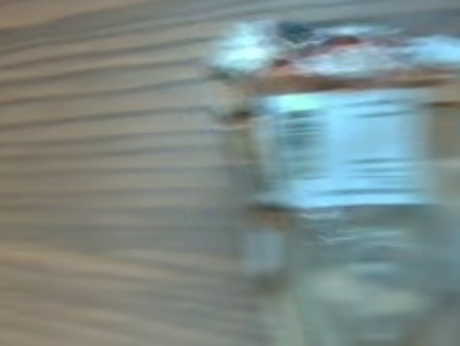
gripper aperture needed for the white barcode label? About 5.2 cm, judging by the image.
